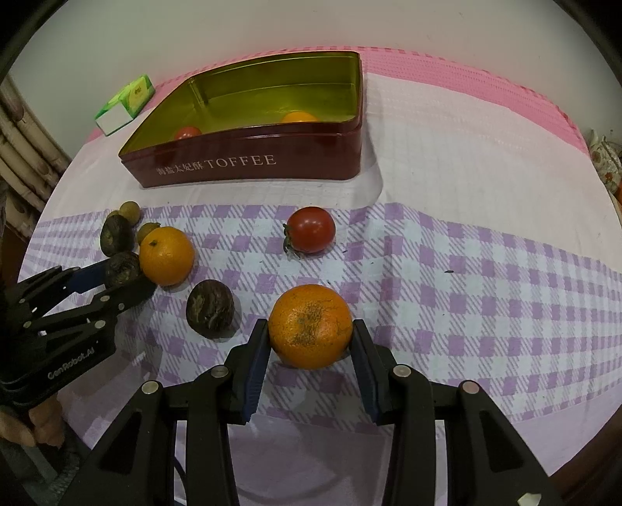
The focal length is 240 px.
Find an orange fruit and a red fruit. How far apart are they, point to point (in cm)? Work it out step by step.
Orange fruit: at (310, 322), depth: about 10.2 cm
Red fruit: at (310, 229), depth: about 13.3 cm
Offset across the image: about 4.5 cm
Depth offset = 13.3 - 10.2 = 3.1 cm
Straight-line distance = sqrt(offset across the image^2 + depth offset^2) = sqrt(4.5^2 + 3.1^2) = 5.5 cm
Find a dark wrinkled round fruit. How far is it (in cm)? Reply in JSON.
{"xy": [210, 308], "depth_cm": 12.1}
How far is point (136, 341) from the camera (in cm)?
14.1
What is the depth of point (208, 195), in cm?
18.4
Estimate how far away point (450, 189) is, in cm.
15.8
